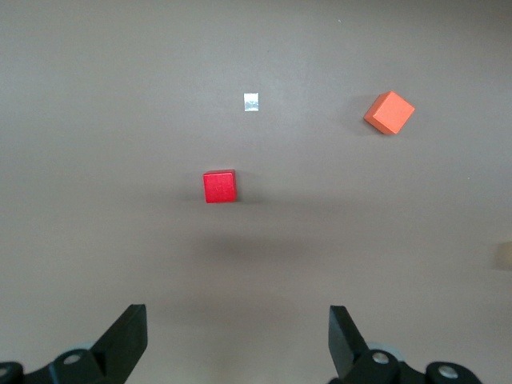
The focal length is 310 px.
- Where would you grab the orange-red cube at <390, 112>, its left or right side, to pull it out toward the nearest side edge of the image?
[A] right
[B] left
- [A]
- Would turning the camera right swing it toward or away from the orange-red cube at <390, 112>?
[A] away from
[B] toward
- [B]
